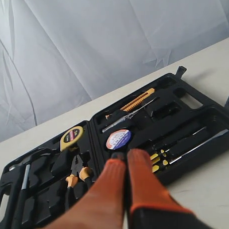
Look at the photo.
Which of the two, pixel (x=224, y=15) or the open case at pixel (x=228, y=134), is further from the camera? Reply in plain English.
Between pixel (x=224, y=15) and the open case at pixel (x=228, y=134), the greater distance from the camera belongs to pixel (x=224, y=15).
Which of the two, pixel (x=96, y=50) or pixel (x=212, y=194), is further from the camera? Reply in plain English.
Between pixel (x=96, y=50) and pixel (x=212, y=194), the greater distance from the camera belongs to pixel (x=96, y=50).
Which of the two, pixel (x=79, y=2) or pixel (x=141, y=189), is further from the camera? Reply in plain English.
Between pixel (x=79, y=2) and pixel (x=141, y=189), the greater distance from the camera belongs to pixel (x=79, y=2).
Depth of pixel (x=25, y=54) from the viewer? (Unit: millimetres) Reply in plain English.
The scene depth at pixel (x=25, y=54) is 685 millimeters.
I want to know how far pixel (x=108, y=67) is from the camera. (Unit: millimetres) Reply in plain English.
The depth of pixel (x=108, y=67) is 719 millimeters.
